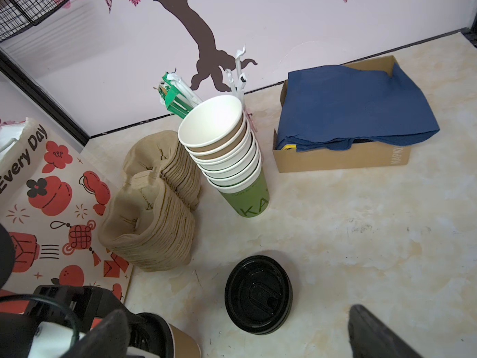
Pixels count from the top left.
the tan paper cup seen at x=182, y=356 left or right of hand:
left
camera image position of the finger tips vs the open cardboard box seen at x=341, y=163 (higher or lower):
lower
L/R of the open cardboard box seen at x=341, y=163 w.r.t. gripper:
right
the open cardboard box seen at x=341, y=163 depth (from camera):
38.8 cm
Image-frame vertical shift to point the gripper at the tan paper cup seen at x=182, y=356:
down
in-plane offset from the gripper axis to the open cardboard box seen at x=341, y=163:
right by 17.0 cm / down by 4.7 cm
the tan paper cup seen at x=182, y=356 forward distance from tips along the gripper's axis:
9.2 cm
